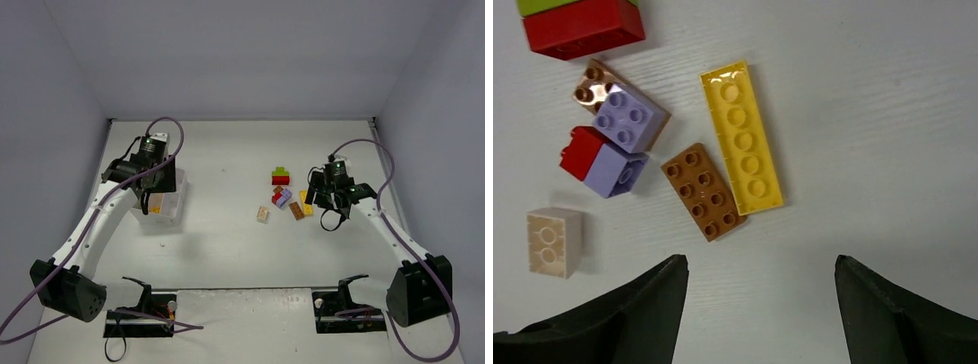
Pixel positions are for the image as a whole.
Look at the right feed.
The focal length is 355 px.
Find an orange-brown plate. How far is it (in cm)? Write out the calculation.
Pixel: (703, 191)
Opposite edges: (680, 153), (727, 231)
Size in pixels = √((727 − 680)² + (231 − 153)²) = 91 px
True size ≈ 6.2 cm
Depth = focal length × true size / size in pixels = 355 × 6.2 / 91 = 24.2 cm
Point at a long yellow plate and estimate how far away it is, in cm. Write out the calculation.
Pixel: (740, 136)
Opposite edges: (722, 67), (761, 210)
Size in pixels = √((761 − 722)² + (210 − 67)²) = 148 px
True size ≈ 9.5 cm
Depth = focal length × true size / size in pixels = 355 × 9.5 / 148 = 22.8 cm
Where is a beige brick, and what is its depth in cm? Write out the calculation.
Pixel: (552, 240)
Opposite edges: (552, 275), (555, 207)
Size in pixels = √((555 − 552)² + (275 − 207)²) = 68 px
True size ≈ 5.1 cm
Depth = focal length × true size / size in pixels = 355 × 5.1 / 68 = 26.6 cm
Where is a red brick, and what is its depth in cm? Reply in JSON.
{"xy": [584, 27], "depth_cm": 20.7}
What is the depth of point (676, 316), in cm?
13.5
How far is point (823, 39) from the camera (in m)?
0.218
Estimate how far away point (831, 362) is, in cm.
26.6
